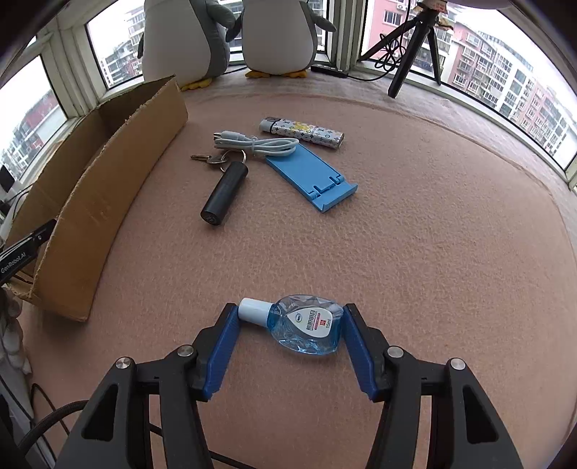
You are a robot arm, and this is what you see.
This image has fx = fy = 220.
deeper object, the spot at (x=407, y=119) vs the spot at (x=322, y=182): The spot at (x=407, y=119)
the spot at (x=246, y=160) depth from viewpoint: 18.1 cm
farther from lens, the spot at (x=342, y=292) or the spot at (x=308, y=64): The spot at (x=308, y=64)
